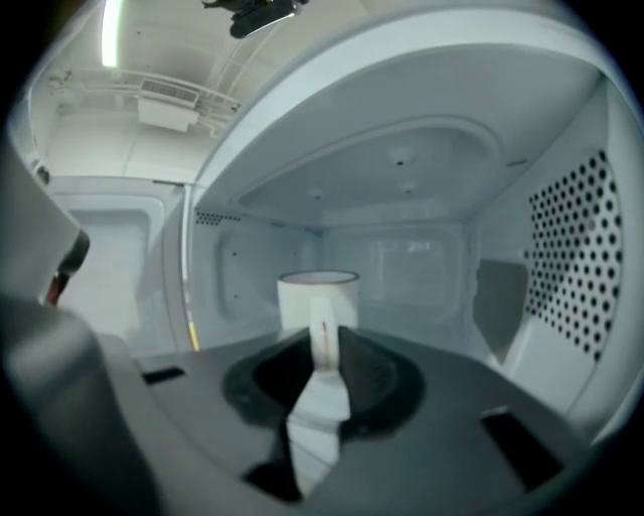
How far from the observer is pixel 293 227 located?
11.38 inches

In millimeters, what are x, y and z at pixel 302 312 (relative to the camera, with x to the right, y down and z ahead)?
(-17, 45, 112)

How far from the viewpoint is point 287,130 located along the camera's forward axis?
50 millimetres

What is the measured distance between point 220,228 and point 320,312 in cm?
16.4

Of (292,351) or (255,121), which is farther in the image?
(292,351)

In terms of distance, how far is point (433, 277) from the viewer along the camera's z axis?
221 millimetres

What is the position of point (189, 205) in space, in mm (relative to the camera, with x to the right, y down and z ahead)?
(-157, -57, 139)

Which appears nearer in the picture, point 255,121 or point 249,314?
point 255,121

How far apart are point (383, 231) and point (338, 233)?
3.92 inches

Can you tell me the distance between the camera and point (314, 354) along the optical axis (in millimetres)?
98

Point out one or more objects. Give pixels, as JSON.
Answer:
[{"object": "cup", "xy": [317, 297]}]

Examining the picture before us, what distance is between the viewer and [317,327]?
102mm

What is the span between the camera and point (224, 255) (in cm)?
18.4

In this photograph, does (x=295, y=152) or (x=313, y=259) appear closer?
(x=295, y=152)

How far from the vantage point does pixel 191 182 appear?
13.6cm

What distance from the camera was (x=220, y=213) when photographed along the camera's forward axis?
0.17m

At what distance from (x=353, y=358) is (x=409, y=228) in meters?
0.23

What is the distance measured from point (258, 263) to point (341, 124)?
0.23 meters
